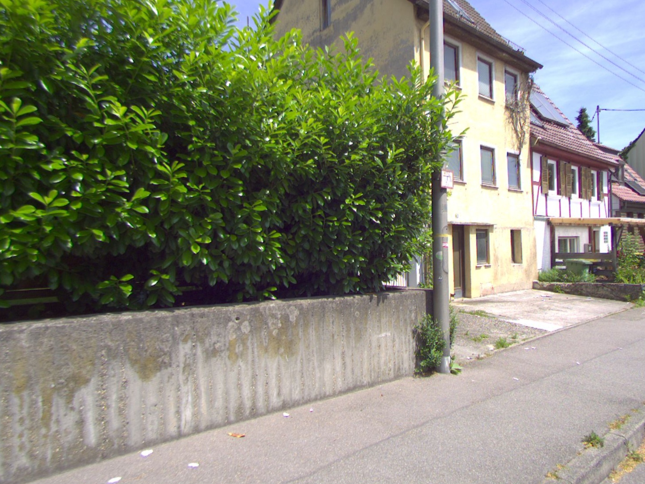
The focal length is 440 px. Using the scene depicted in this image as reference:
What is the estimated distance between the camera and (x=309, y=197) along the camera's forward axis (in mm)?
3792

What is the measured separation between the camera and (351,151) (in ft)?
12.4

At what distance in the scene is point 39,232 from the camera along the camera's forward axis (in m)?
2.67

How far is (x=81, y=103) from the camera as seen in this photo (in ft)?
8.44

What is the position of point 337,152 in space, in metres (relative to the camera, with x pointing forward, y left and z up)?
(3.86, -0.13, 0.75)

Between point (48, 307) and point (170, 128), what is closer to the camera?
point (170, 128)

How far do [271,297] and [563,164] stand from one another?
48.9 ft

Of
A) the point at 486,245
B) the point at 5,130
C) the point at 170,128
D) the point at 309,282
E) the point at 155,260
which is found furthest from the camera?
the point at 486,245

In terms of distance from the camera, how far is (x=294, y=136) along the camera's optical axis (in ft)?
11.9

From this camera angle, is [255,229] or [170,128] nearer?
[170,128]

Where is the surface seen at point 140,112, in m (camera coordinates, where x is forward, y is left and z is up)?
(2.75, 1.12, 0.77)

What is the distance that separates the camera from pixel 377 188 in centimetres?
422

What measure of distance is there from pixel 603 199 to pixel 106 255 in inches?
781

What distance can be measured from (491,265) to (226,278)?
416 inches

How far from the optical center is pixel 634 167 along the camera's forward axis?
24.8m

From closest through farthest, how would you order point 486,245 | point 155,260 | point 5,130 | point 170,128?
point 5,130
point 170,128
point 155,260
point 486,245

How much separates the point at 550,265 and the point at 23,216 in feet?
50.9

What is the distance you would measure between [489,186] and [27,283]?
465 inches

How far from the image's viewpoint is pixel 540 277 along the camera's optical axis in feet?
46.5

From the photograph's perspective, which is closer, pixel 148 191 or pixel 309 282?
pixel 148 191

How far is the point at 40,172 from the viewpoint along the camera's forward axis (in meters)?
2.70

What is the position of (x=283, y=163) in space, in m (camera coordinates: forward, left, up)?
(4.00, 0.35, 0.68)

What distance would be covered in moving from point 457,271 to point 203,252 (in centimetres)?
956
